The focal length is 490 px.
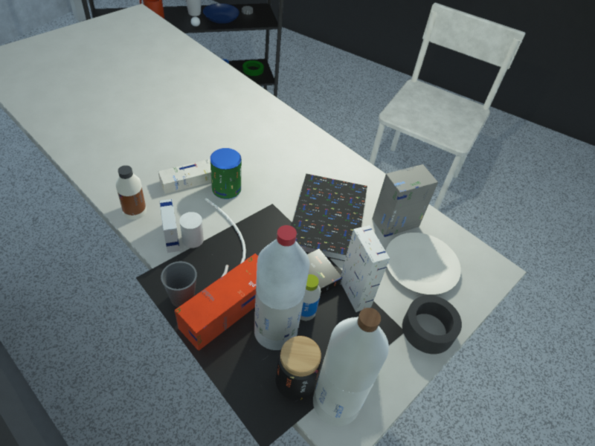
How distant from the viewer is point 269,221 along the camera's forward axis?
118.0 cm

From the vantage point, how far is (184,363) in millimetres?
1887

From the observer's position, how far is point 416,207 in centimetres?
113.8

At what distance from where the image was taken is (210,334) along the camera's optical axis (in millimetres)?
943

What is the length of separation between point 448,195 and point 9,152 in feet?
7.628

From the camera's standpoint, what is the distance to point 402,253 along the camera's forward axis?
1148 millimetres

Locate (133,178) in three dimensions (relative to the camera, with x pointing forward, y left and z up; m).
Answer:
(1.079, 0.362, 0.099)

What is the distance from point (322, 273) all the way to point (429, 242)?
289 mm

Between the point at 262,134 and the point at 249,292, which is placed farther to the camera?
the point at 262,134

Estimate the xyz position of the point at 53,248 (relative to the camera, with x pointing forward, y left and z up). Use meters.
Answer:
(2.179, 1.089, -0.114)

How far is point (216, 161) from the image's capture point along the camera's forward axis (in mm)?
1142

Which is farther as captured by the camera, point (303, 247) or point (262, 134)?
point (262, 134)

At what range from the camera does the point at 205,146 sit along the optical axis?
1.337m

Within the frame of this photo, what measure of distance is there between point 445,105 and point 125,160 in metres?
1.653

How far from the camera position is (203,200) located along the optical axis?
120.8 cm

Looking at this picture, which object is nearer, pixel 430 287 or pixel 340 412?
pixel 340 412

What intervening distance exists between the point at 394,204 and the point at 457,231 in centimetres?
22.2
